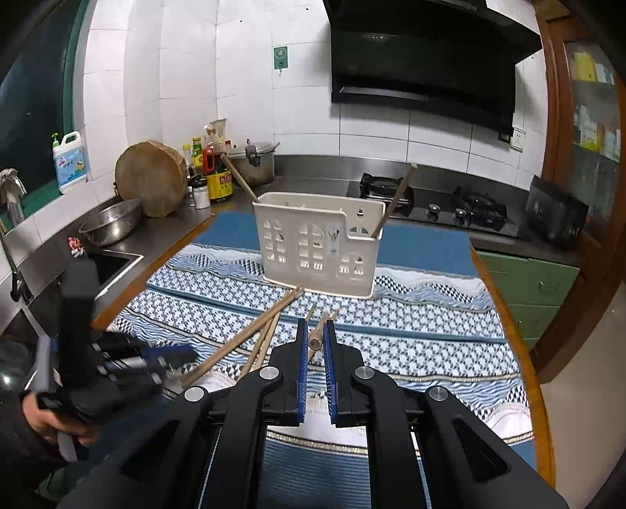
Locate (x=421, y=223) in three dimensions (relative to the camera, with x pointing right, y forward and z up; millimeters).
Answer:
(344, 697, 134)

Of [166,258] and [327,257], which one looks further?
[166,258]

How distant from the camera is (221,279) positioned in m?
0.429

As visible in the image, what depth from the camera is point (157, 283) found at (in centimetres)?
41.6

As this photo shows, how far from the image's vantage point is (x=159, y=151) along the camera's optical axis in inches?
24.98

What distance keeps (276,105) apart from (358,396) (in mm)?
1250

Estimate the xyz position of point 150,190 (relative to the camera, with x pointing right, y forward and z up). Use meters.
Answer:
(-0.601, 0.722, 0.284)

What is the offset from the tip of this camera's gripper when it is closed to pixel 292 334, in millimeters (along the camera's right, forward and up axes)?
(-28, 196, -59)

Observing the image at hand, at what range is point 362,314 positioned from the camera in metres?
0.347

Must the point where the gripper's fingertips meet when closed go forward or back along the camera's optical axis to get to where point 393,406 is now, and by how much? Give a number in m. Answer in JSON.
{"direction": "back", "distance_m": 0.067}

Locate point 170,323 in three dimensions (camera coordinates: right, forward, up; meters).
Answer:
(-0.228, 0.334, -0.093)

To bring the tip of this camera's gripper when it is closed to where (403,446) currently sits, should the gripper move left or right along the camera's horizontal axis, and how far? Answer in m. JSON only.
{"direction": "right", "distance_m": 0.023}

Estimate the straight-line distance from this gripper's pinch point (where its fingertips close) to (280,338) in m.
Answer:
0.205

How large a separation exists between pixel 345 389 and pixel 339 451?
7.28 inches

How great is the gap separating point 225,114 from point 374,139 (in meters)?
0.789

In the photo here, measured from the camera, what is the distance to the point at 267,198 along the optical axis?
0.384m

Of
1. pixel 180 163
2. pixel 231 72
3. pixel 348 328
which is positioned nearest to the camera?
pixel 348 328

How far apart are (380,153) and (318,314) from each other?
966mm

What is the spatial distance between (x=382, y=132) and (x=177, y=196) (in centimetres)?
92.0

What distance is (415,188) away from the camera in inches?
40.86

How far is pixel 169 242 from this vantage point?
0.607 metres

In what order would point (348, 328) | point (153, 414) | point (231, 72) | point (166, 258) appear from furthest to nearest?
point (231, 72)
point (166, 258)
point (348, 328)
point (153, 414)

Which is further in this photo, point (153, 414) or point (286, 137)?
point (286, 137)

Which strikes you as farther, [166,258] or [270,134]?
[270,134]

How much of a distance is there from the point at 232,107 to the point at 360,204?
3.621 ft

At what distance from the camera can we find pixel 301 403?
0.231ft

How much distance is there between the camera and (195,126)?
90.5 centimetres
